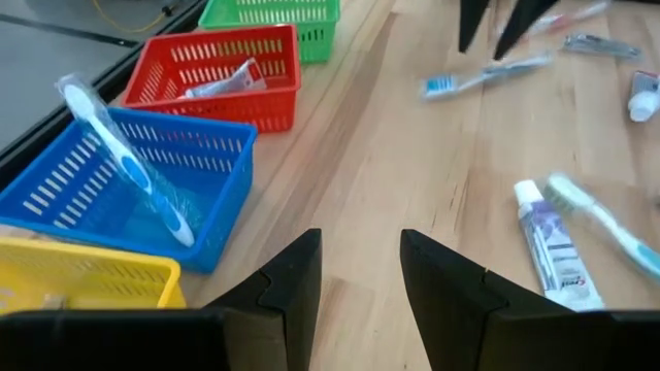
Q1. Does moving the white toothpaste tube at (567, 282) a short way to the right in the image take it farther from the toothbrush at (78, 101)?
A1. Yes.

Q2. To find the blue basket at (67, 200) in a copy of this photo rotated 180 degrees, should you look on the left or right?
A2. Right.

Q3. To make the white toothpaste tube at (567, 282) bump the toothbrush at (78, 101) by a sideways shove, should the shove go rightward or leftward, as the camera sees it?
A3. Leftward.

Q4. Want the blue basket at (67, 200) closer to the image centre? Push it from which side, left or right?
A4. Left.

